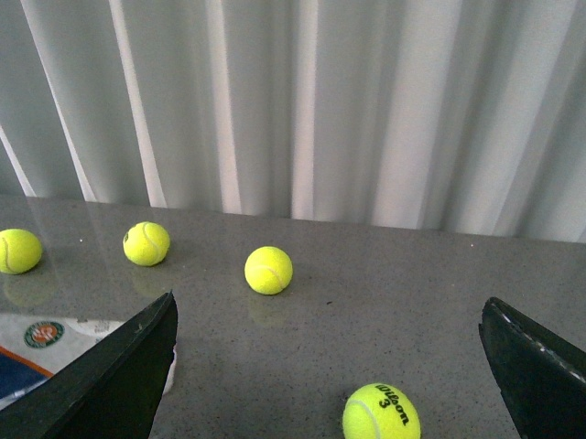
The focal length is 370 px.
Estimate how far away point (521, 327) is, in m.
0.08
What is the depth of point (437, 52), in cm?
53.7
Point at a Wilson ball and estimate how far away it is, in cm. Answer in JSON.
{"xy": [381, 414], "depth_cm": 30.1}
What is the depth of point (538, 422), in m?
0.08
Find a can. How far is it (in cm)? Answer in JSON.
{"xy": [42, 339], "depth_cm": 44.7}
